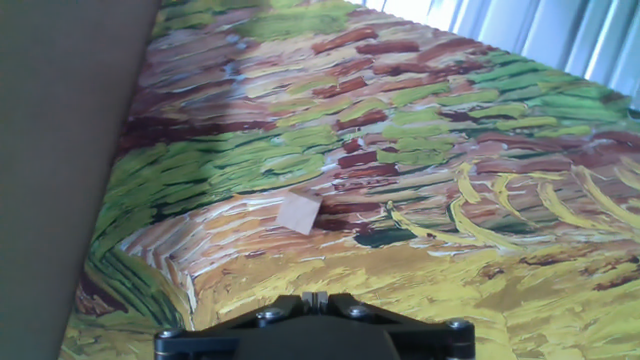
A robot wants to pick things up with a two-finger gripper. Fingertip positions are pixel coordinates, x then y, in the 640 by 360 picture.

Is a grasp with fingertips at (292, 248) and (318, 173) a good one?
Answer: Yes

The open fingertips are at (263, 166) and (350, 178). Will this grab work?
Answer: No

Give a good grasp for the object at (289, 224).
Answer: [[273, 198], [328, 220]]

